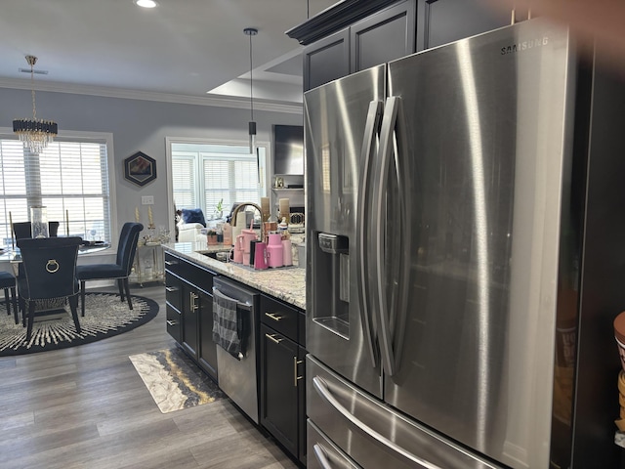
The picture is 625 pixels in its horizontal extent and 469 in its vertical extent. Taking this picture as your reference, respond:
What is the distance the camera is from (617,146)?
103cm

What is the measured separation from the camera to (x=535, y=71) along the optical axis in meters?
1.01

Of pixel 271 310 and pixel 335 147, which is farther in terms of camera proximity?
pixel 271 310

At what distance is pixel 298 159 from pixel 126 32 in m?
4.50

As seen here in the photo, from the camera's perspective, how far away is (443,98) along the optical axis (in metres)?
1.21

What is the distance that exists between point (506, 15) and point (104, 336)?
432cm

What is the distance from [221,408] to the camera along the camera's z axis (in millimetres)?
2984

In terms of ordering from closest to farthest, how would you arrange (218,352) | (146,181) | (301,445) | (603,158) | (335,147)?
(603,158)
(335,147)
(301,445)
(218,352)
(146,181)

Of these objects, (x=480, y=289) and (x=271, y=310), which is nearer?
(x=480, y=289)

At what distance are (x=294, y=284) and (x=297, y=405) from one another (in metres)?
0.59

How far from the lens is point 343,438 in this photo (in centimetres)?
177

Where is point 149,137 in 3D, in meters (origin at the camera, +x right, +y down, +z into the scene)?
(-2.34, -1.40, 6.81)

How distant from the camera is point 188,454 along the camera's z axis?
97.6 inches

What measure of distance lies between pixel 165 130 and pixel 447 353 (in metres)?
6.46

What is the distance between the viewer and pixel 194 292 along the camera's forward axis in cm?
332

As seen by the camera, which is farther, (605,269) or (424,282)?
(424,282)

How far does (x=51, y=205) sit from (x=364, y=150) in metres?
6.13

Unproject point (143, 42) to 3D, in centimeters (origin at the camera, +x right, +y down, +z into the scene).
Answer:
(-154, -174, 429)

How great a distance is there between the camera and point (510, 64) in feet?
3.47

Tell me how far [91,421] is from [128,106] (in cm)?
494

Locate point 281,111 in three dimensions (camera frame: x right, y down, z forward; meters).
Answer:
(-0.52, -2.08, 8.00)

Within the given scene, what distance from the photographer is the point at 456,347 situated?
4.05 feet

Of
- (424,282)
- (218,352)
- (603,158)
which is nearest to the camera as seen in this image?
(603,158)
